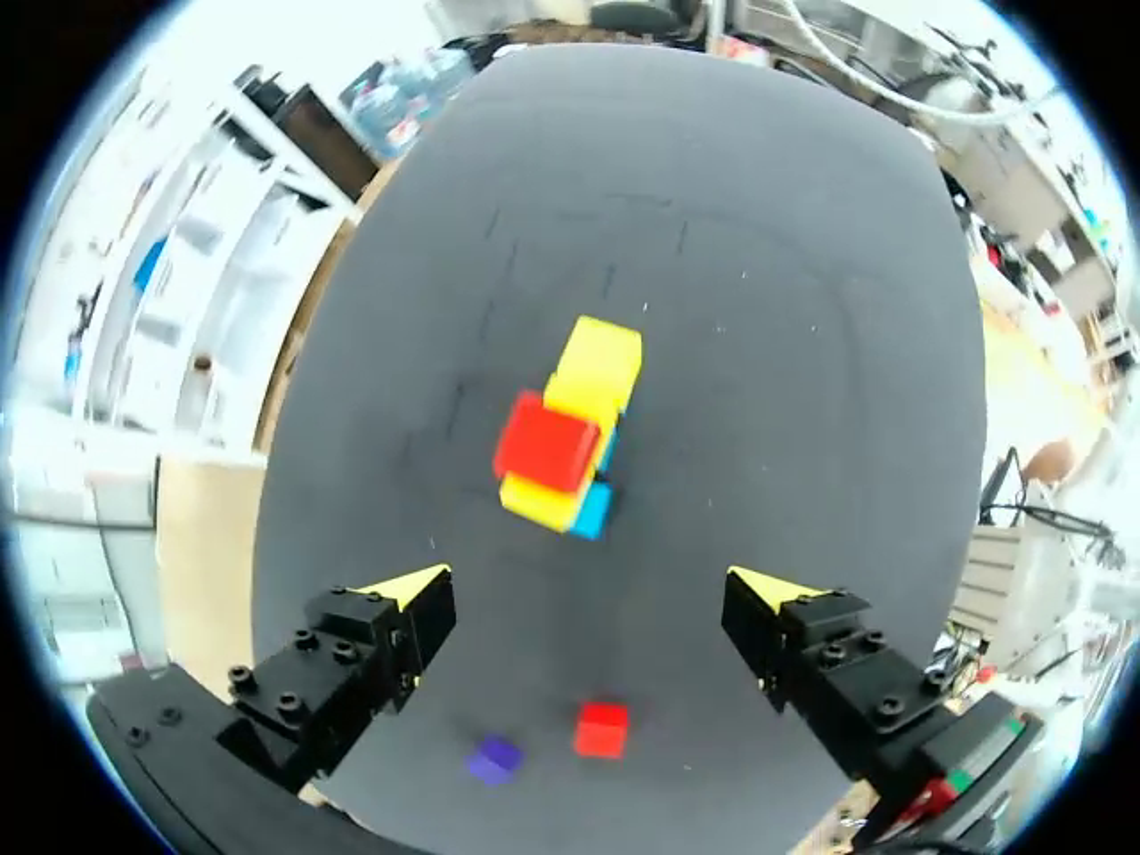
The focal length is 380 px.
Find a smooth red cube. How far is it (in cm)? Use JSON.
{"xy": [547, 446], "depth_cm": 12.8}
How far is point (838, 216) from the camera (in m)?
0.247
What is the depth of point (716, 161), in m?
0.270
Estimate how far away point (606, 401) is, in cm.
16.0
